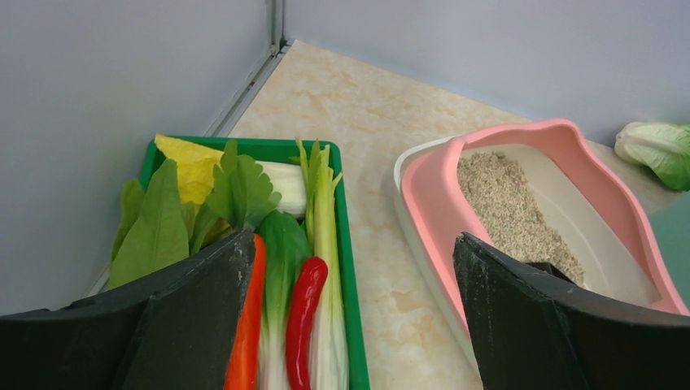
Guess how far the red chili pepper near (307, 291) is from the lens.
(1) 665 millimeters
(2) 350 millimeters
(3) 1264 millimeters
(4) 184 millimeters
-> (2)
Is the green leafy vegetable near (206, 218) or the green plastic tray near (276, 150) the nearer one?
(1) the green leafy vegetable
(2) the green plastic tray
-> (1)
